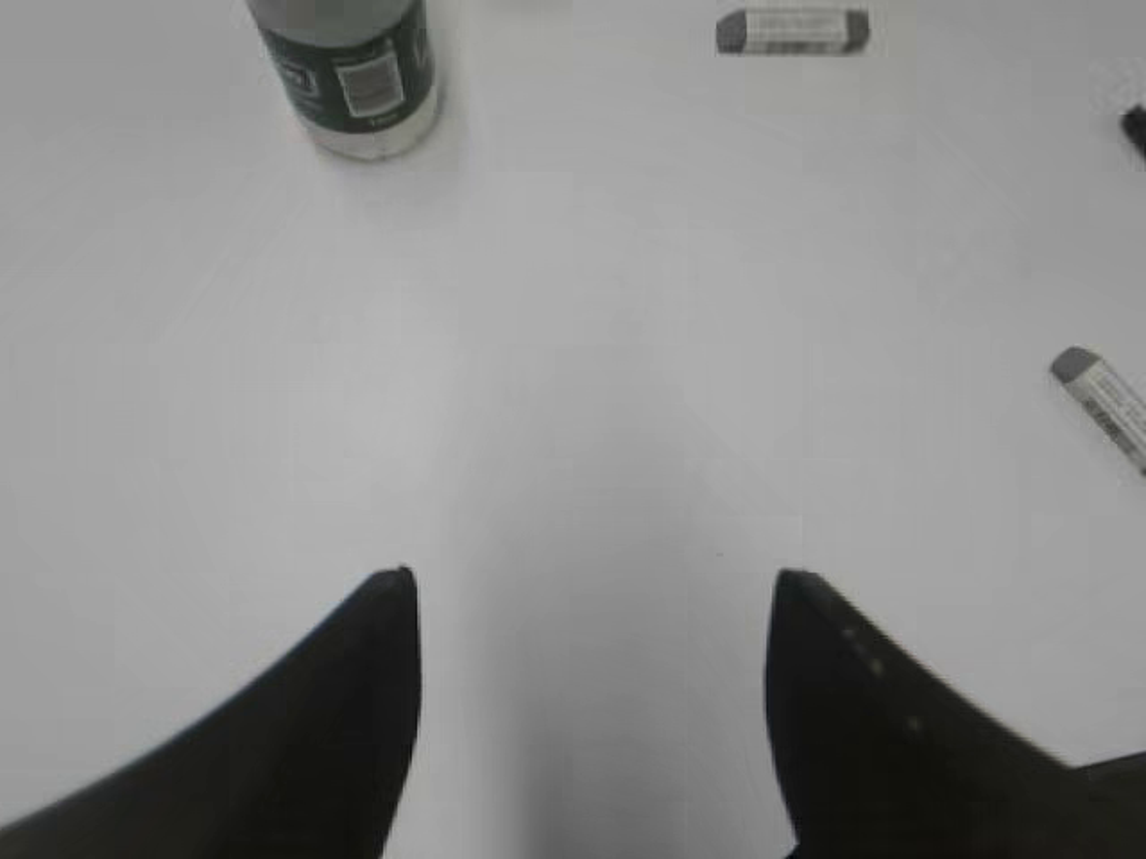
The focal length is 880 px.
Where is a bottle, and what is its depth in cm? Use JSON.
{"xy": [351, 58], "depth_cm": 29.7}
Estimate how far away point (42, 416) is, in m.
0.332
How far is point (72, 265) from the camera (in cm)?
34.6
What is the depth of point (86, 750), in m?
0.306
